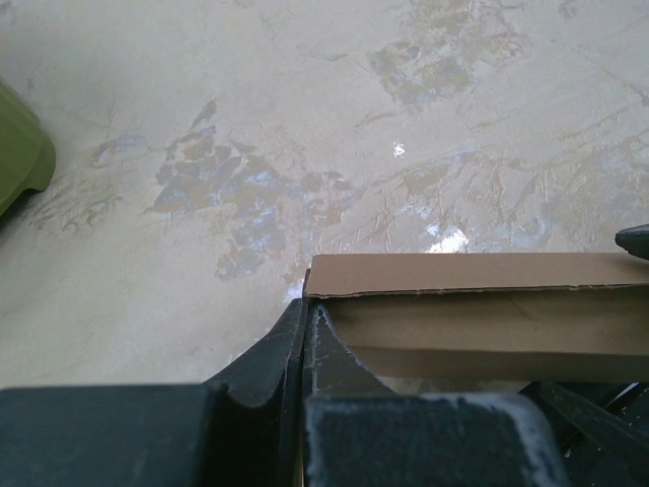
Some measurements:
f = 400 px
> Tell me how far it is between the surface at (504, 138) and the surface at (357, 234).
approx. 5.9 inches
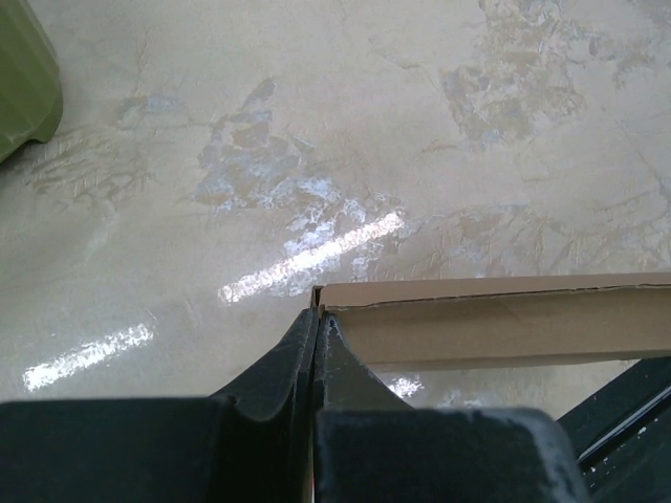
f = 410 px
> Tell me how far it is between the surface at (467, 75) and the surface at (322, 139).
approx. 6.0 inches
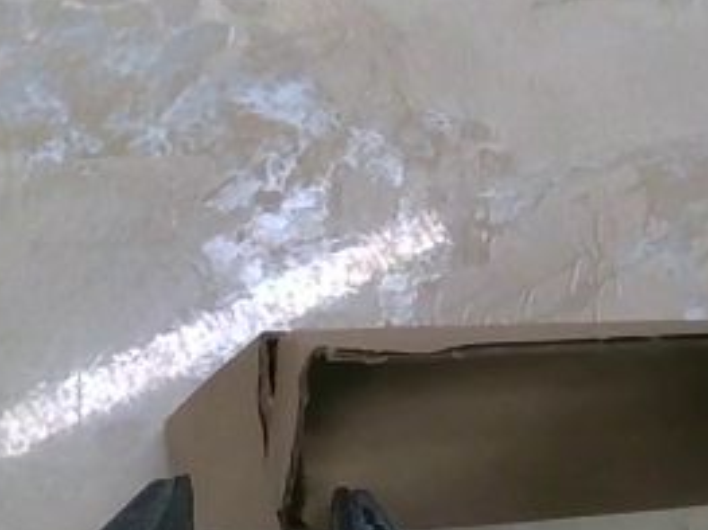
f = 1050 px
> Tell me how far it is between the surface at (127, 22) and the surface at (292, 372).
approx. 7.6 inches
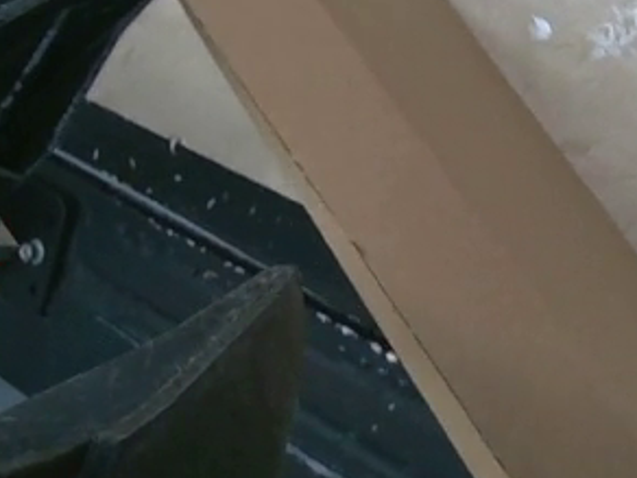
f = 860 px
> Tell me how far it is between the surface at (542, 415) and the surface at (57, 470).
approx. 5.3 inches
